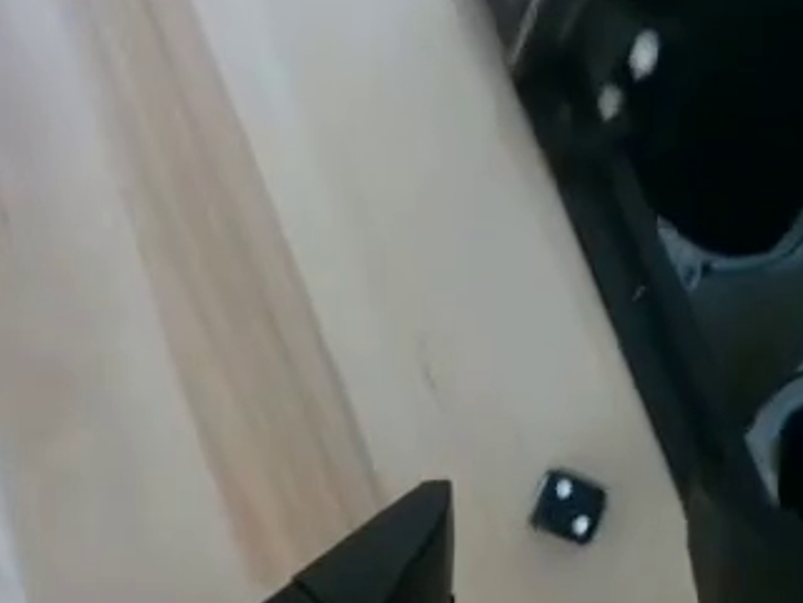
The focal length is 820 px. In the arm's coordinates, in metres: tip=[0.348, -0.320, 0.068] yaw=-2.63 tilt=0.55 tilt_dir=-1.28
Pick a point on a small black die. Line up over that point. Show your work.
Small black die: at (573, 498)
Going straight down, the gripper lands at: (508, 513)
Gap right in the image ≈ 0.014 m
Gap up in the image ≈ 0.002 m
Image right, in the arm's axes = (cos(yaw), sin(yaw)) = (cos(-2.63), sin(-2.63)) = (-0.872, -0.490)
Image up, in the arm's axes = (-sin(yaw), cos(yaw)) = (0.490, -0.872)
Move = gap right * image right + gap up * image up = 0.014 * (-0.872, -0.490) + 0.002 * (0.490, -0.872) = (-0.011, -0.009) m
Goal = tip + move = (0.348, -0.320) + (-0.011, -0.009) = (0.337, -0.329) m
Length of the move = sqrt((-0.011)^2 + (-0.009)^2) = 0.014 m
Lined up before the move (within 0.02 m)? 0.014 < 0.02, so yes
